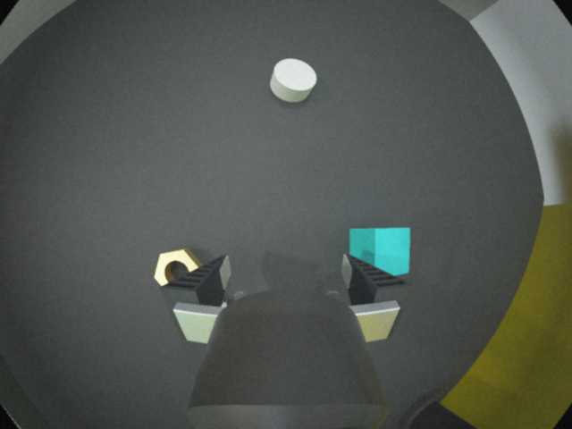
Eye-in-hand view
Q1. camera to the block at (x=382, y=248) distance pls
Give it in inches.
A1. 6.0 inches

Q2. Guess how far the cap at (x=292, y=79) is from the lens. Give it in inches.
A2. 6.4 inches

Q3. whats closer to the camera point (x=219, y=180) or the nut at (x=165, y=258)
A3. the nut at (x=165, y=258)

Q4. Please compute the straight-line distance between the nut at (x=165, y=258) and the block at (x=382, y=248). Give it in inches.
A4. 6.4 inches

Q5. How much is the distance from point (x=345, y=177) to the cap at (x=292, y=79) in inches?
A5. 4.0 inches

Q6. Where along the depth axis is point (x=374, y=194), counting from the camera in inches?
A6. 7.8 inches

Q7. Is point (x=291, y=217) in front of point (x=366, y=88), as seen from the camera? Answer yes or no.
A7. yes

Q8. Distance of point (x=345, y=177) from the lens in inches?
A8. 7.5 inches

